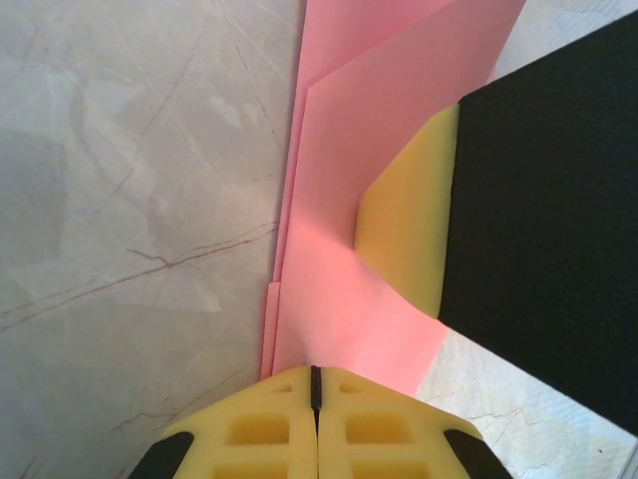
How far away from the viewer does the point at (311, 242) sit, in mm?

Depth: 94 mm.

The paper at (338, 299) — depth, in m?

About 0.102 m from the camera.

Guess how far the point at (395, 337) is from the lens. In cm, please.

About 11.8 cm from the camera.

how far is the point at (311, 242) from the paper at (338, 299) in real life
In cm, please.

It's about 1.8 cm.

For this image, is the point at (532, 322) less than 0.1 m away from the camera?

yes

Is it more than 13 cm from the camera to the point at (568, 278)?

no

